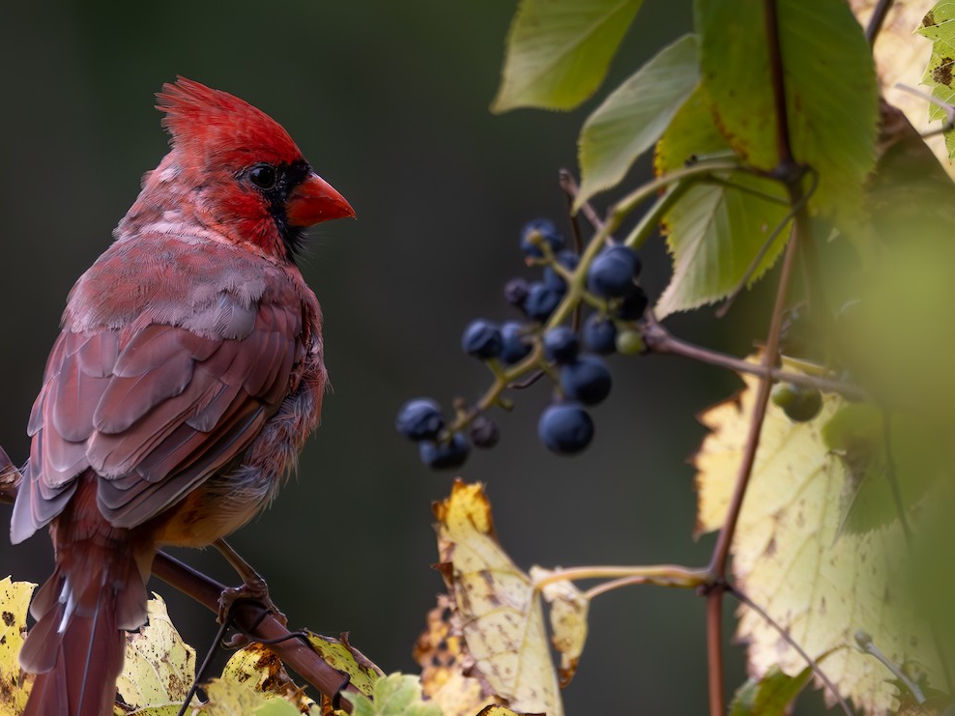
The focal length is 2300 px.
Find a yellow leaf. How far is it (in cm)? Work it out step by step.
Pixel: (810, 558)
Edge pixels: (727, 402), (890, 712)
Size in pixels = √((890 - 727)² + (712 - 402)²) = 350 px
True size ≈ 8.4 cm
Distance from the camera = focal length · true size / size in pixels = 2300 · 8.4 / 350 = 55.2 cm
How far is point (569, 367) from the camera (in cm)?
44.0
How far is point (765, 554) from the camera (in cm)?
56.3
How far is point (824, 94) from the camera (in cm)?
42.4
